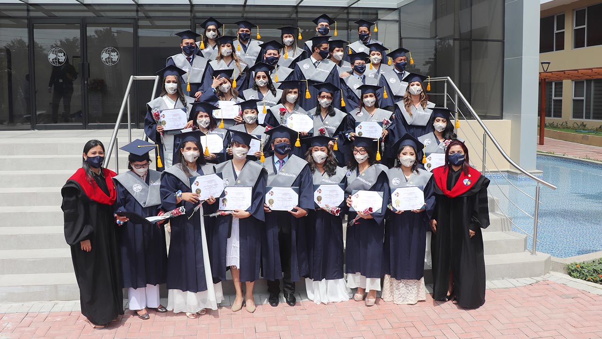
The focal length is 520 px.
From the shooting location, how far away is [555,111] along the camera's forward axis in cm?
2744

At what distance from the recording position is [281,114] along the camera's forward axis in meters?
6.85

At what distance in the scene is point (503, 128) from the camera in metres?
14.4

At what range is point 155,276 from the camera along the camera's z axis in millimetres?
5613

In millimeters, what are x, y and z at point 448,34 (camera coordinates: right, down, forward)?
(4021, -3707, 14203)

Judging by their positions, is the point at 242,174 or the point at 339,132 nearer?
the point at 242,174

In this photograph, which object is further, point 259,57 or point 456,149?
point 259,57

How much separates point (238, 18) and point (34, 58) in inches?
192

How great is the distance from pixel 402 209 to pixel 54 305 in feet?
13.3

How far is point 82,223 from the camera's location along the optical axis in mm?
5086

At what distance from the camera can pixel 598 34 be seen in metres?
23.5

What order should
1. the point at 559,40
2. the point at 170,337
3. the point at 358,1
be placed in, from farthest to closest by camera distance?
the point at 559,40 > the point at 358,1 > the point at 170,337

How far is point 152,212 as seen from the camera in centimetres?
556

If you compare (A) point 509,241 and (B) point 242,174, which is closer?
(B) point 242,174

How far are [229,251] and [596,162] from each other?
52.2ft

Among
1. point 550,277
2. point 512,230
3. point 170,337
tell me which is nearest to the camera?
point 170,337

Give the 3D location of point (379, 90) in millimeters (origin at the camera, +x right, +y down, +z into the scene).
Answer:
(1225, -1243, 8156)

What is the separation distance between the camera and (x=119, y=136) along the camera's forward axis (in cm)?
983

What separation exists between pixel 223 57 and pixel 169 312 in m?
4.32

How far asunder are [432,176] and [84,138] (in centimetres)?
651

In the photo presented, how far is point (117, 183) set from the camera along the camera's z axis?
17.9 feet

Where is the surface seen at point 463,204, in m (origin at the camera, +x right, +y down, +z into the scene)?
(1.83, 0.40, 5.85)

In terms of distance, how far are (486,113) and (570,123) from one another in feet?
46.1
